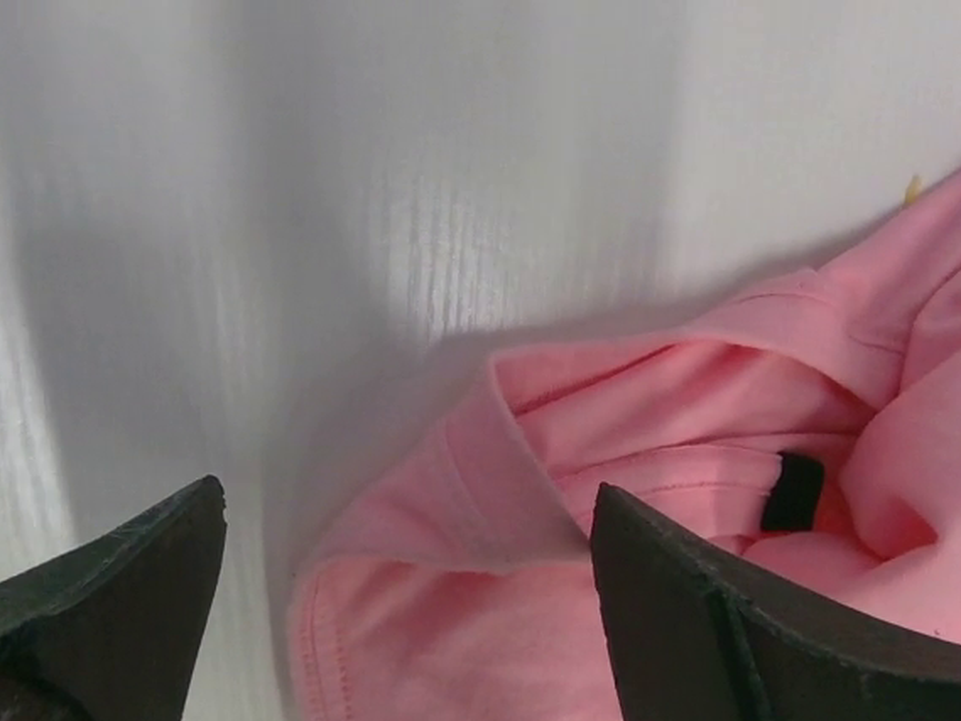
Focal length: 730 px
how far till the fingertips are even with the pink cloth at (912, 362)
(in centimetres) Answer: 4.2
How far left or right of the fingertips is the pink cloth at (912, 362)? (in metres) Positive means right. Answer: +0.126
